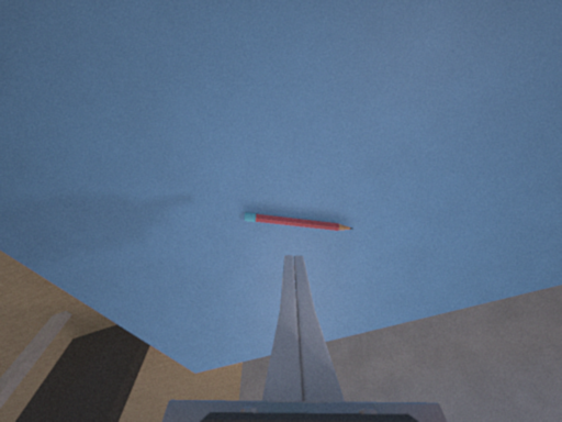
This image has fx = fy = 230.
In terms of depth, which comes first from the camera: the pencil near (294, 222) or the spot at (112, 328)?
pencil near (294, 222)
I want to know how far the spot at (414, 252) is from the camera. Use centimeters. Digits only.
31
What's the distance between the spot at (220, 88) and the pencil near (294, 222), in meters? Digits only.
0.15
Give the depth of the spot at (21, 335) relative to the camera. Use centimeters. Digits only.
161
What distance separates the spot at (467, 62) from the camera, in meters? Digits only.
0.19
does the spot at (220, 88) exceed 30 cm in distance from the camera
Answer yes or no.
no
